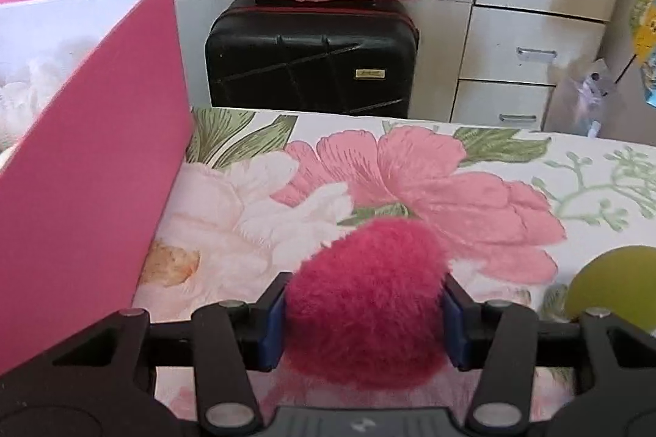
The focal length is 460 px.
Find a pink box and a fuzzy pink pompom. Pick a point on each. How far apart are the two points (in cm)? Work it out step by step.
Pink box: at (51, 251), depth: about 12.1 cm
Fuzzy pink pompom: at (363, 306), depth: about 12.8 cm
Difference in the image plane: about 10.1 cm
Depth difference = 12.8 - 12.1 = 0.7 cm
Distance = sqrt(difference in the image plane^2 + depth difference^2) = sqrt(10.1^2 + 0.7^2) = 10.1 cm
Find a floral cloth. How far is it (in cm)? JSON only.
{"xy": [520, 209], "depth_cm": 25.5}
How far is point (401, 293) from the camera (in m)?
0.129
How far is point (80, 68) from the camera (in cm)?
13.3
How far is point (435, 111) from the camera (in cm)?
107.1
